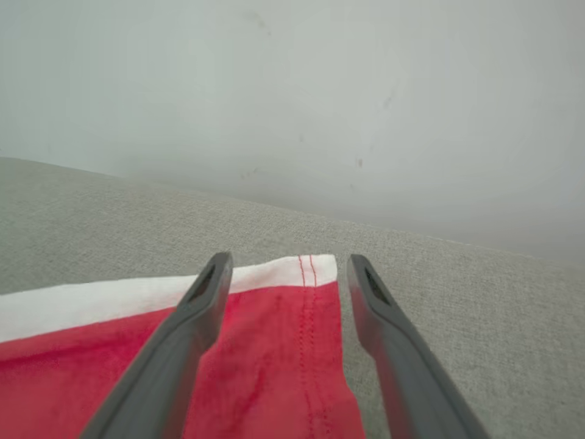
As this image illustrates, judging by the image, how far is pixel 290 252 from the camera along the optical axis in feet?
0.55

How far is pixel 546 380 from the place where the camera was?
0.10 metres

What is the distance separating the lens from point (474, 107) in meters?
0.28

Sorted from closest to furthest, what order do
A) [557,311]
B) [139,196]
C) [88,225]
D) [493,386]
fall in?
[493,386]
[557,311]
[88,225]
[139,196]

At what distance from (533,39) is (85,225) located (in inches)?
14.38

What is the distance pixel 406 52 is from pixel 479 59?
60 millimetres

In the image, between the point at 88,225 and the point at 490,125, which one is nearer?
the point at 88,225

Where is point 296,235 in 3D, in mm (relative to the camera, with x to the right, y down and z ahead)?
(2, 9, 178)

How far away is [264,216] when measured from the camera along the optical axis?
19.6cm

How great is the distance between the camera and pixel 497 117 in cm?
27.5

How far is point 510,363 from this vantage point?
104 mm

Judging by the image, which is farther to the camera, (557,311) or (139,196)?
(139,196)

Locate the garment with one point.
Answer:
[269, 365]

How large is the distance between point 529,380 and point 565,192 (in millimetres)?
279

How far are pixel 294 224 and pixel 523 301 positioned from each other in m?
0.12

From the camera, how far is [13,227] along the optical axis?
218 mm

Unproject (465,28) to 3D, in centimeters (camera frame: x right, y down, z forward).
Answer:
(13.9, -15.3, 24.6)

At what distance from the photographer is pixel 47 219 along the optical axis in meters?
0.22
